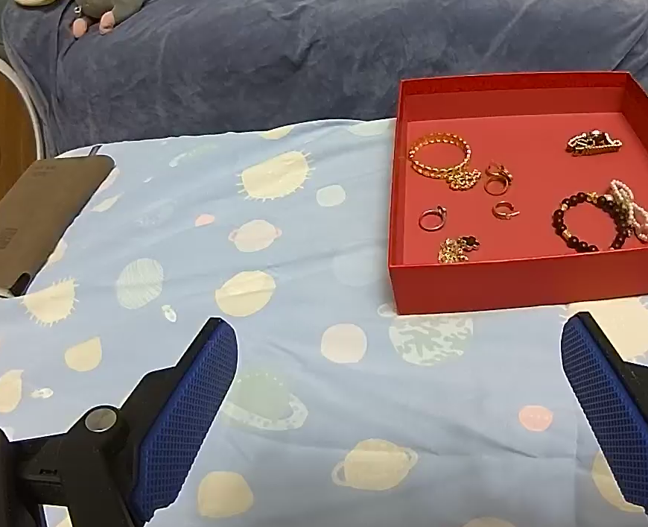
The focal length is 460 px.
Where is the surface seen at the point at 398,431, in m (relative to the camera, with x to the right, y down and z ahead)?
(0.039, 0.096, 0.248)

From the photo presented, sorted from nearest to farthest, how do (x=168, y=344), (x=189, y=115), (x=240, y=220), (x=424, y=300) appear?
1. (x=424, y=300)
2. (x=168, y=344)
3. (x=240, y=220)
4. (x=189, y=115)

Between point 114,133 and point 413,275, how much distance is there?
1004mm

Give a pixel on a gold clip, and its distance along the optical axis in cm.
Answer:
(594,144), 35.8 cm

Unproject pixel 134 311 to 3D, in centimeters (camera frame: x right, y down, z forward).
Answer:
(-15.1, 4.1, 34.5)

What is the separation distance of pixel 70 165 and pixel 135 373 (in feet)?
1.07

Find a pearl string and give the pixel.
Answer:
(634, 209)

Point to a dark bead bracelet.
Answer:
(582, 213)

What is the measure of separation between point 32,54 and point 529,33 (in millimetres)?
1192

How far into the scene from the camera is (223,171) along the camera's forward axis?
1.463 feet

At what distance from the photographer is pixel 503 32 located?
708mm

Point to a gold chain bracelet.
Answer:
[440,153]

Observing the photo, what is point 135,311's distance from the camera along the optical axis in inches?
13.57

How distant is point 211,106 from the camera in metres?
0.94

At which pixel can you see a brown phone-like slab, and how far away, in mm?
[34, 213], 449 mm

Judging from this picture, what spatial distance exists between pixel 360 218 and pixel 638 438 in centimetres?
31.2

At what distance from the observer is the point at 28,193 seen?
0.48m

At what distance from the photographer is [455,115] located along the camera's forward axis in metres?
0.43

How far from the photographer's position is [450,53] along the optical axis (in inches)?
29.76

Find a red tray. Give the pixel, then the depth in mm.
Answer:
[556,289], 262 mm

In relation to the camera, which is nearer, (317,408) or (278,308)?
(317,408)

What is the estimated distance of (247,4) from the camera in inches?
33.39

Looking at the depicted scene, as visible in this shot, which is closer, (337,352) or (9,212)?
(337,352)
